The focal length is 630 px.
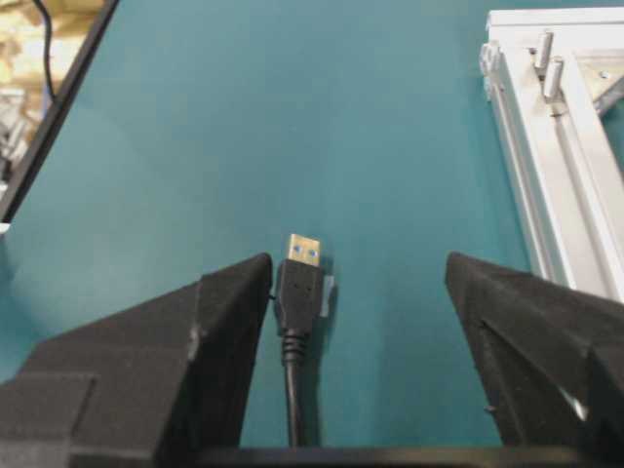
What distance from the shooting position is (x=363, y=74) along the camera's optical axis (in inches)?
11.18

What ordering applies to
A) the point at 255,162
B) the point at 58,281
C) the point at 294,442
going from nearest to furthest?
the point at 294,442
the point at 58,281
the point at 255,162

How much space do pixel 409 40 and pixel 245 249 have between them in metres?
0.133

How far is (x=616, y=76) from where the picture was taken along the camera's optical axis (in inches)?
9.99

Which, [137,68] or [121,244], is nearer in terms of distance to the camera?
[121,244]

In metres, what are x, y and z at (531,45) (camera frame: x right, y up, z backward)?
(0.090, 0.080, -0.256)

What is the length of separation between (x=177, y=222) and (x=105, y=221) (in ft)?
0.092

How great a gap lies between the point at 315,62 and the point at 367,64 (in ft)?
0.077

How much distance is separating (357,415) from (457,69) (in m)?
0.164

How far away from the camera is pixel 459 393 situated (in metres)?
0.209

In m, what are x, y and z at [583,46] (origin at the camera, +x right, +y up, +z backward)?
(0.112, 0.080, -0.258)

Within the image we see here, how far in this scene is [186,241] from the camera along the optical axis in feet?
0.786

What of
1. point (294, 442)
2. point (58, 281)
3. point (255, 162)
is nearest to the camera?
point (294, 442)

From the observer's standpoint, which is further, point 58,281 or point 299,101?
point 299,101

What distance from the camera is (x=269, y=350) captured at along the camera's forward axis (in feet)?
0.729

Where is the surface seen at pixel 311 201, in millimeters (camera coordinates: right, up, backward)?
(1, 16, -248)

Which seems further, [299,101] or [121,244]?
[299,101]

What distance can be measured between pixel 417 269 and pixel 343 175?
0.050 meters

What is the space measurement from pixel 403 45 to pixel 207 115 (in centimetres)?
9.7

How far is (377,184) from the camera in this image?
25.2 centimetres

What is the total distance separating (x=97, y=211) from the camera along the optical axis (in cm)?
24.7

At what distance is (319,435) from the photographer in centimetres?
20.3

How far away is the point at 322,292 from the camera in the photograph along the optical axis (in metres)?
0.218
